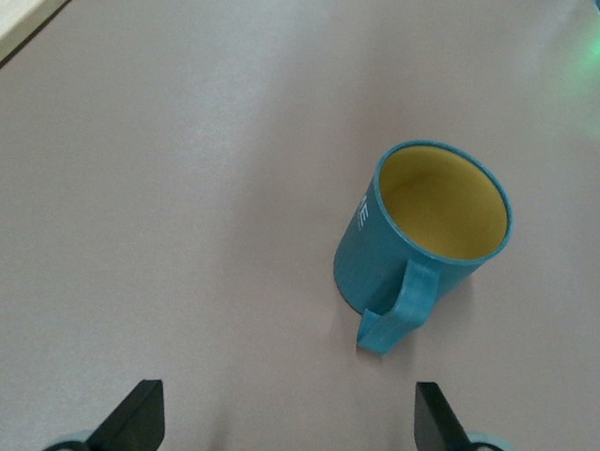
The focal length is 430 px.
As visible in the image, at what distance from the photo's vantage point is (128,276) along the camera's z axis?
26.7 centimetres

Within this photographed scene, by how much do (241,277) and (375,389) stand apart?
0.361ft

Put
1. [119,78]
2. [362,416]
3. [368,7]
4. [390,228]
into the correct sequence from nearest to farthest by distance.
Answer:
[390,228], [362,416], [119,78], [368,7]

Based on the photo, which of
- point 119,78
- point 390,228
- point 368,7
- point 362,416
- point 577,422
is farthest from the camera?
point 368,7

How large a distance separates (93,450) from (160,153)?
0.244 metres

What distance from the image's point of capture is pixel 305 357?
261 millimetres

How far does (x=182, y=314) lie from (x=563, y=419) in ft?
0.840

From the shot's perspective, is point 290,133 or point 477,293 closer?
point 477,293

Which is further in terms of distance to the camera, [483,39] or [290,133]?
[483,39]

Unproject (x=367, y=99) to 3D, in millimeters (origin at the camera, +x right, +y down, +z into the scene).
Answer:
(65, -121, 411)

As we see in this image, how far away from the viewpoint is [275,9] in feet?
1.518

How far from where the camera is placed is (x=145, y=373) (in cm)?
23.9

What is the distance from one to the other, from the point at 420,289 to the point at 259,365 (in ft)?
0.352

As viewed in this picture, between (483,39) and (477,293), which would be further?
(483,39)

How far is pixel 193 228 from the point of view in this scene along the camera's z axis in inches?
11.59

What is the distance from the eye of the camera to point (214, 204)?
0.309 meters

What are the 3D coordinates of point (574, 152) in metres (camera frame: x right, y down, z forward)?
(0.289, -0.077, 0.435)

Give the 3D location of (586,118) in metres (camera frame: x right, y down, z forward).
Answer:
(0.331, -0.124, 0.477)

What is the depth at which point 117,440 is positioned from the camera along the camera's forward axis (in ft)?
0.386

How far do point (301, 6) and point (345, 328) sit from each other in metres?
0.373

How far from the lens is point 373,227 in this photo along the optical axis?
22.7 centimetres

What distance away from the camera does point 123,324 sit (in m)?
0.251

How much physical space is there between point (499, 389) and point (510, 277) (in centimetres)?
9.2
